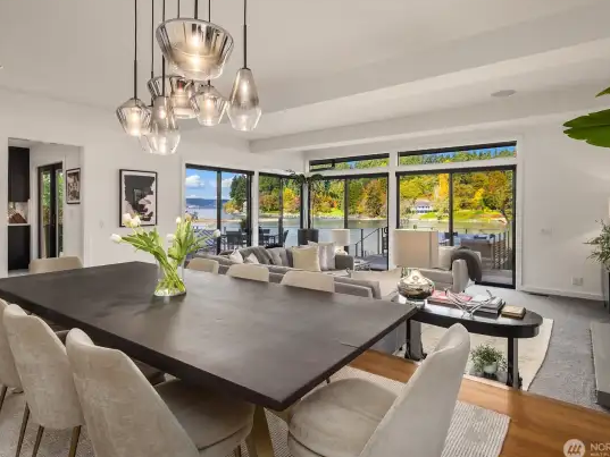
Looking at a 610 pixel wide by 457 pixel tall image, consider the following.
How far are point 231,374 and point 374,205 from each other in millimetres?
7426

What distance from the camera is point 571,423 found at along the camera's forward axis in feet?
6.84

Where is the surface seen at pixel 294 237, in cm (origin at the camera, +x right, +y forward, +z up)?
(-26, 923, -23)

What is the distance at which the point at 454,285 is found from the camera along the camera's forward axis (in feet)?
16.4

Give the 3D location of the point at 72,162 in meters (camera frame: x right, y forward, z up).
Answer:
(-3.82, 5.94, 1.08)

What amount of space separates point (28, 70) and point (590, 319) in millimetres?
7173

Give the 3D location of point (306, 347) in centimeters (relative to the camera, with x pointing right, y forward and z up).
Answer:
(0, 132, -43)

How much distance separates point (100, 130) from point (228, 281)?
417 centimetres

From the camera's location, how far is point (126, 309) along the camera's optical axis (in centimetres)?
185

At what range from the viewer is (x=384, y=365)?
2857 millimetres

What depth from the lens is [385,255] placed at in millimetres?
8213

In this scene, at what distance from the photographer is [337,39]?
3.18 meters

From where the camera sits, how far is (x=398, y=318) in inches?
67.2

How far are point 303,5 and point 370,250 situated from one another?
21.3ft

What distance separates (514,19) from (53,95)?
17.3 ft

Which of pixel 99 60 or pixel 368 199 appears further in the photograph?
pixel 368 199

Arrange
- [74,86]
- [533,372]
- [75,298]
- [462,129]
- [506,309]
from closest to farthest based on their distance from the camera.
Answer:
[75,298] → [506,309] → [533,372] → [74,86] → [462,129]

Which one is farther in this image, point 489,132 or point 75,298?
point 489,132

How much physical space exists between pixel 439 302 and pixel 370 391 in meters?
1.52

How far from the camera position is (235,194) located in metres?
7.89

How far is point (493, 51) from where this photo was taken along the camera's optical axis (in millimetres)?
3010

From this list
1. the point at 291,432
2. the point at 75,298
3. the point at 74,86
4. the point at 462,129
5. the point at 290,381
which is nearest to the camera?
the point at 290,381
